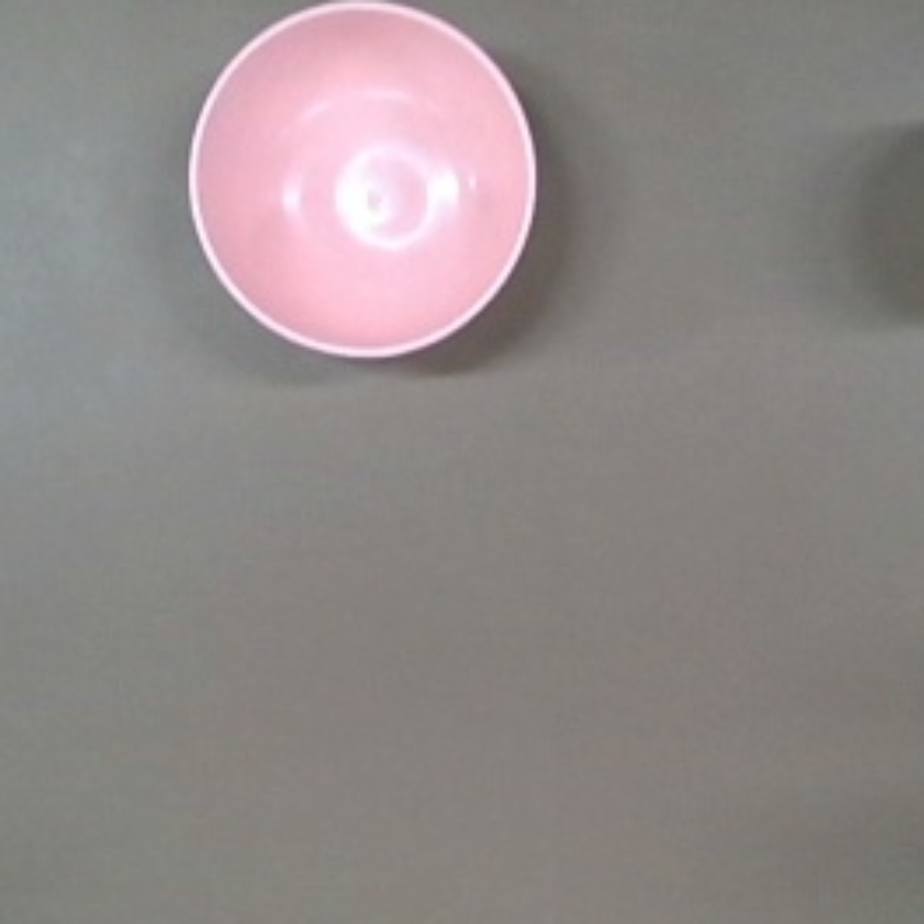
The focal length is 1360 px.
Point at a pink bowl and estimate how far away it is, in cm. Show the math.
Position in the image: (362, 173)
Edge pixels: (362, 1), (362, 355)
Apparent size = 355 - 1 = 354 px
True size ~ 13.7 cm
Depth = focal length * true size / apparent size = 1360 * 13.7 / 354 = 52.6 cm
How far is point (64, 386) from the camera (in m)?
0.60
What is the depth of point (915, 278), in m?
0.57
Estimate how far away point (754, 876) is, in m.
0.60
